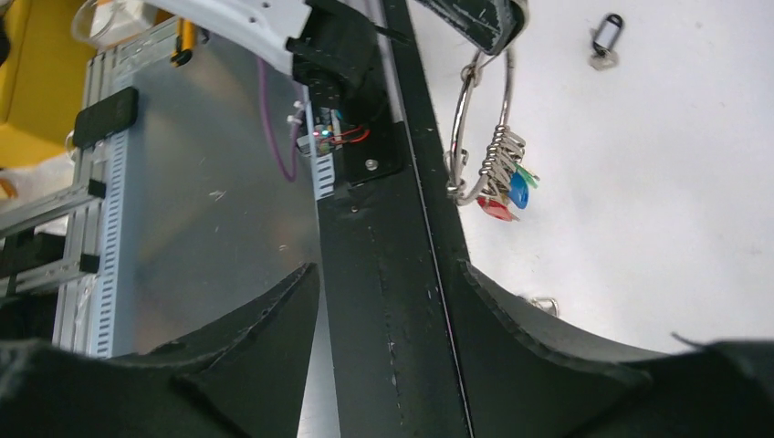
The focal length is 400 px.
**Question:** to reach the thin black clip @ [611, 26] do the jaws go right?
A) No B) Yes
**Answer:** B)

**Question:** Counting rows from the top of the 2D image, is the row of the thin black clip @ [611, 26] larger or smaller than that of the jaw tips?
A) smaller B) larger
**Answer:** A)

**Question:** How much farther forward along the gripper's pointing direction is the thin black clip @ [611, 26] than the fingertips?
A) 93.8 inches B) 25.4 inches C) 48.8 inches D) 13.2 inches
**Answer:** D)

